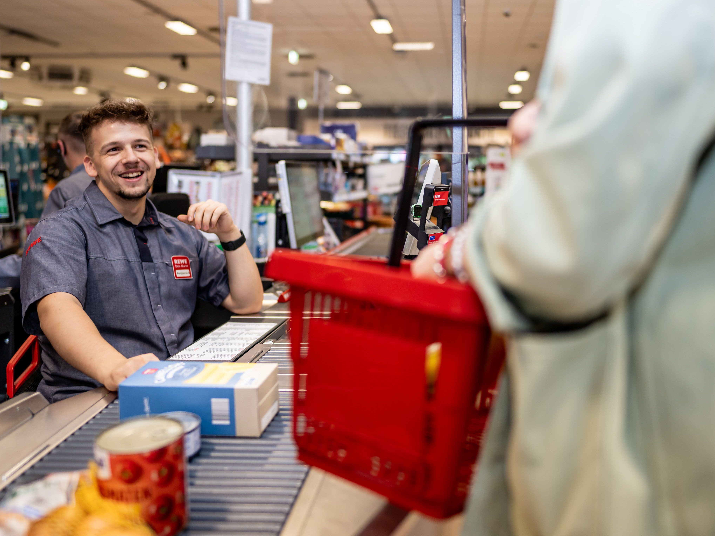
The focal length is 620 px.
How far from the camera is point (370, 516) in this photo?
0.84m

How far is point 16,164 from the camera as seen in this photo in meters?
8.36

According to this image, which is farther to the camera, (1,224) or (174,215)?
(1,224)

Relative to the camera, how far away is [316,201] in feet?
13.5

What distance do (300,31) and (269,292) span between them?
749 centimetres

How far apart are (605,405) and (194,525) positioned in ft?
1.84

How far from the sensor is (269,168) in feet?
12.5

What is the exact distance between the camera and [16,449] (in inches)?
42.7

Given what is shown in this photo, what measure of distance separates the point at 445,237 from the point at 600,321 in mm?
250

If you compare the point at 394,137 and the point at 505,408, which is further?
the point at 394,137

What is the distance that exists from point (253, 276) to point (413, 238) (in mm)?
606

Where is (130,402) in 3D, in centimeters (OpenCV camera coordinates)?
(-40, 24, 108)

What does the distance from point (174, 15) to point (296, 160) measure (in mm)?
5837

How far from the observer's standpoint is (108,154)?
2.15 metres

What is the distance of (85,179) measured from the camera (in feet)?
12.0

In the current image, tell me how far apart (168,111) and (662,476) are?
19.5 meters

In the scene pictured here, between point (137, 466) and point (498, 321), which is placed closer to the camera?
point (498, 321)

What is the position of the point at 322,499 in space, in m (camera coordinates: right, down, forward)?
(-0.05, 0.34, 0.89)

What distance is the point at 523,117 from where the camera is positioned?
2.20 feet

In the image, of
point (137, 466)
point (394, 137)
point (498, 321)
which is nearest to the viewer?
point (498, 321)

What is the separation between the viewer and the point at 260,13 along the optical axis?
432cm

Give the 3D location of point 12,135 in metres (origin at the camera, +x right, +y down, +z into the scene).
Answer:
(-4.71, -1.81, 8.39)

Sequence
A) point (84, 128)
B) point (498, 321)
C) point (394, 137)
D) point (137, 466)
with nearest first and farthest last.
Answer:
point (498, 321) → point (137, 466) → point (84, 128) → point (394, 137)
